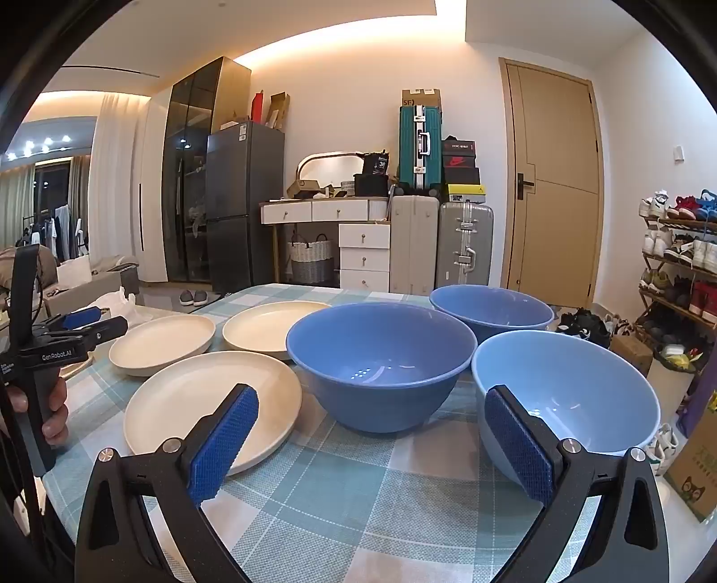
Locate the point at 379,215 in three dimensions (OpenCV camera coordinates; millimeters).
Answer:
(63, -694, 1942)

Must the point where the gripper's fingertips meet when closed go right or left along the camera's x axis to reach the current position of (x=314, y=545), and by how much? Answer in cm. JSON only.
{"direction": "left", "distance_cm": 4.1}

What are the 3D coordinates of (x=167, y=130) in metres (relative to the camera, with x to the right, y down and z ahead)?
(-2.394, -2.113, 2.056)

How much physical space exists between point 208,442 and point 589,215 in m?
2.896

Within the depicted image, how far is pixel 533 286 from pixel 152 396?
272.0 centimetres

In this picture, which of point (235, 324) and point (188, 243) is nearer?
point (235, 324)

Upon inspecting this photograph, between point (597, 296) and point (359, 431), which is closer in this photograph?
point (359, 431)

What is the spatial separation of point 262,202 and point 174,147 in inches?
64.06

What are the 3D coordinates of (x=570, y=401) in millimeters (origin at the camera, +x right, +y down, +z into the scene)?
(220, 100, 234)

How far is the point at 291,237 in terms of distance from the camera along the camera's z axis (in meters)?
2.364

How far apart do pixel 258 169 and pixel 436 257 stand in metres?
1.681

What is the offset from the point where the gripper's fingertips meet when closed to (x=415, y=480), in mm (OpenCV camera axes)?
(37, 109, 74)

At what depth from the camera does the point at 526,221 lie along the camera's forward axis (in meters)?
2.076

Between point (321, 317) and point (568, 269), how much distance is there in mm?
2644

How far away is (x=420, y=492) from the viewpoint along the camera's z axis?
7.47 inches

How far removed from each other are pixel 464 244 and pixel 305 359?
175.9 cm

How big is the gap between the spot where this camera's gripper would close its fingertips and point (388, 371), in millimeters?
210

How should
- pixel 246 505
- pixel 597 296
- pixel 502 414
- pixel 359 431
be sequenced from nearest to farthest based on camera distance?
pixel 502 414 → pixel 246 505 → pixel 359 431 → pixel 597 296

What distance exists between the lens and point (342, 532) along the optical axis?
0.154 meters

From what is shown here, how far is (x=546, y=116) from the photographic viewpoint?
163.7 centimetres

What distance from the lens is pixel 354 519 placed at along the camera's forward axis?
165 mm

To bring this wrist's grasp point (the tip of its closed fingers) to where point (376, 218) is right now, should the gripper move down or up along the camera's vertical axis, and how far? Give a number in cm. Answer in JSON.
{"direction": "up", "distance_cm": 70.9}

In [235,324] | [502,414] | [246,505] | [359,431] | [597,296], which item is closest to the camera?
[502,414]

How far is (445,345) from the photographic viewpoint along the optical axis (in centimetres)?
29.8

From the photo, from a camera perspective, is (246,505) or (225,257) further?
(225,257)

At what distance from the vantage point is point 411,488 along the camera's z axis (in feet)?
0.639

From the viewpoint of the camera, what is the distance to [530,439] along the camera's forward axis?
6.6 cm
